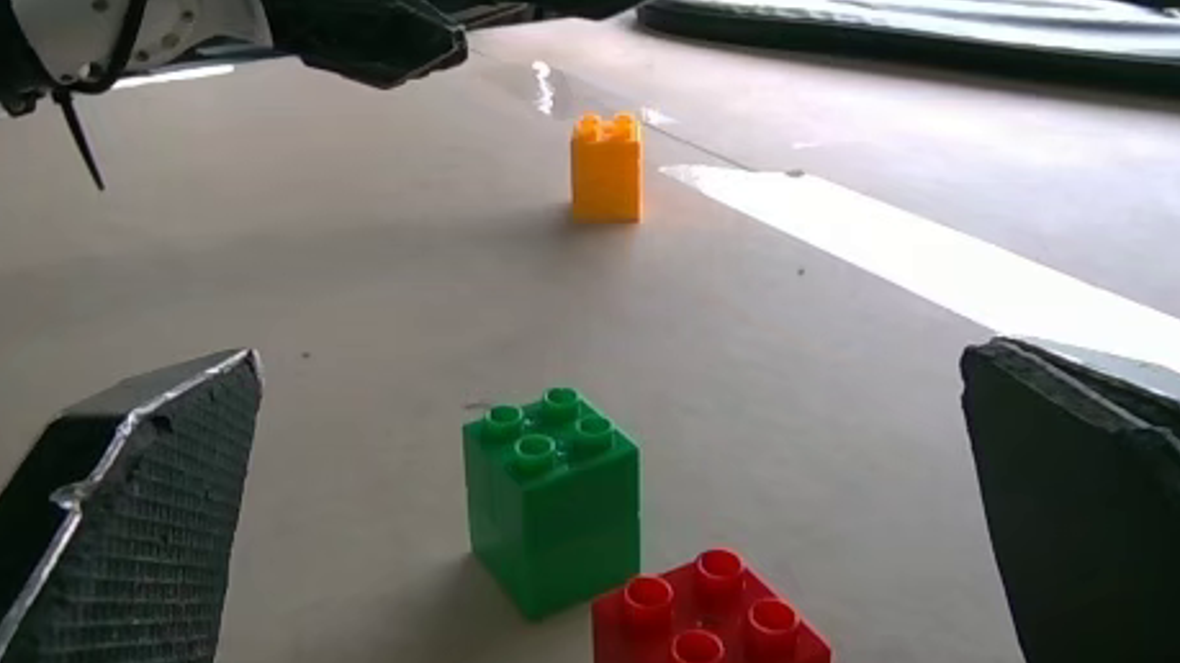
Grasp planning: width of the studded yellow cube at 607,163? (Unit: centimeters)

Roughly 3.0 cm.

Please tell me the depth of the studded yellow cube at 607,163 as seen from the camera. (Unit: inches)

Around 17.5 in.

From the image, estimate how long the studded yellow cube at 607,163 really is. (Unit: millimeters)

Approximately 46 mm.

